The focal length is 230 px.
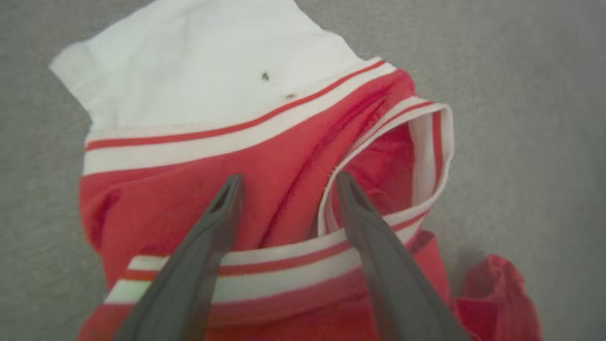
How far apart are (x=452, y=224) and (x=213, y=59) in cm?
17.5

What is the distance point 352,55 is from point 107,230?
16.6 centimetres

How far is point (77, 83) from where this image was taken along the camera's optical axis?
0.116 meters

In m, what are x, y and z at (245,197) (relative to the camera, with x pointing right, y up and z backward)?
(-0.025, -0.015, -0.107)

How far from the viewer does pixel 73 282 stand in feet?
0.307

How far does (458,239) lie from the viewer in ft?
0.463

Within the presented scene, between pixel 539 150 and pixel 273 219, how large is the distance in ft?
0.720

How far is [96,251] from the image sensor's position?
0.320 ft

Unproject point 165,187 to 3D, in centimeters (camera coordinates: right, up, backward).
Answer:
(-6.0, -1.1, -10.3)

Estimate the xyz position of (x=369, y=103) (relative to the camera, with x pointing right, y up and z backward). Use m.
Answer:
(0.039, 0.035, -0.134)

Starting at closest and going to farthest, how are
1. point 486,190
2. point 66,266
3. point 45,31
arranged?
point 66,266 → point 45,31 → point 486,190

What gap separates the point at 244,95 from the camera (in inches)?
5.19

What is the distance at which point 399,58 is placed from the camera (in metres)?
0.166

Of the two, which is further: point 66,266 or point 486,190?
point 486,190

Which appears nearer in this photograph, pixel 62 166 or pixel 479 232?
pixel 62 166

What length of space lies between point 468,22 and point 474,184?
5.89 inches

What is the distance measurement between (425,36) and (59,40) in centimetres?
24.1

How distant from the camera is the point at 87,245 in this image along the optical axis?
0.323 feet

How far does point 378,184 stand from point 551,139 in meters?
0.184

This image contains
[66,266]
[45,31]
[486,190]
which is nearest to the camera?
[66,266]

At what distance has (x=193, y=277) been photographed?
61mm

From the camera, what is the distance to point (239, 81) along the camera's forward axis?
0.438 feet
